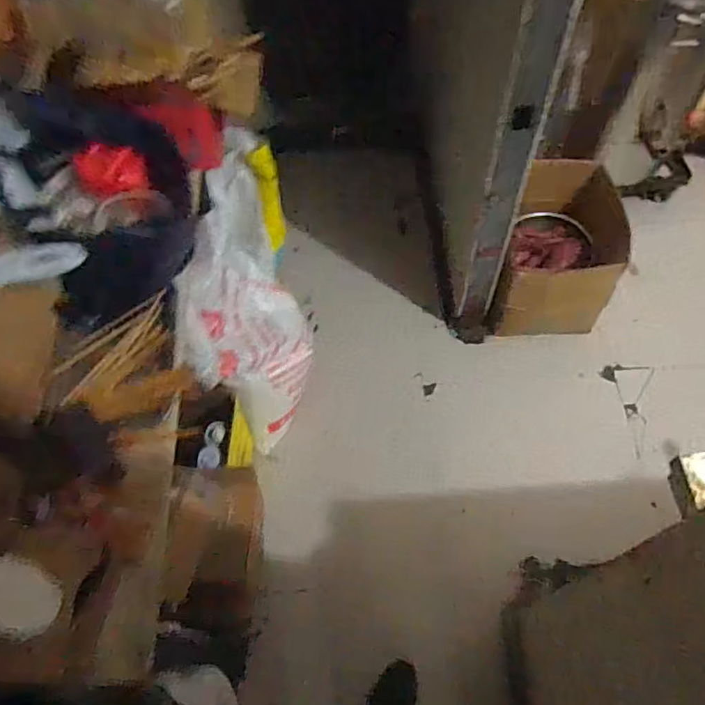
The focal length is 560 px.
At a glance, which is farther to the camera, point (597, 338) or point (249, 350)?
point (597, 338)

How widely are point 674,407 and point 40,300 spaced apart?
1798 millimetres

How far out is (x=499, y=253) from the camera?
5.383ft

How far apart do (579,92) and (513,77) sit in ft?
2.869

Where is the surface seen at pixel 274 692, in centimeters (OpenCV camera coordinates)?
(-21.1, 92.1, 139.9)

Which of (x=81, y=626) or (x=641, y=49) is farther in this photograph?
(x=641, y=49)

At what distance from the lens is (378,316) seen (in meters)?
2.002

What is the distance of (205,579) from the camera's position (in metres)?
1.247

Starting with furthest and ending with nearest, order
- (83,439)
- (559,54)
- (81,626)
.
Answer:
(559,54)
(83,439)
(81,626)

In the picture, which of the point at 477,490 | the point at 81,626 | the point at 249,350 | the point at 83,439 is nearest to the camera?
the point at 81,626

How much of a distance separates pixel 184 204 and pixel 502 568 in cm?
125.1

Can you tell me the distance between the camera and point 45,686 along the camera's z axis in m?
0.683

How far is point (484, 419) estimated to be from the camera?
1837mm

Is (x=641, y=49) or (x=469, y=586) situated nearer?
(x=469, y=586)

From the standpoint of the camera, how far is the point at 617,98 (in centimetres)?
191.1

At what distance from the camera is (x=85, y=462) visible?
3.039 ft

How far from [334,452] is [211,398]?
0.602 meters

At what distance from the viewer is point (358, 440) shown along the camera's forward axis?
73.56 inches

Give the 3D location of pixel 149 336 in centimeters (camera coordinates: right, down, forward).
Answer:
(-37.9, -2.1, 104.7)

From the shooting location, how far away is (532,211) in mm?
1881

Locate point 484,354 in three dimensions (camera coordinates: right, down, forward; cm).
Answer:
(44.8, 2.2, 189.5)

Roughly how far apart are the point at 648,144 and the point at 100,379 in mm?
1906

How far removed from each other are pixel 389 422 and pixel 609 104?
127.3 cm
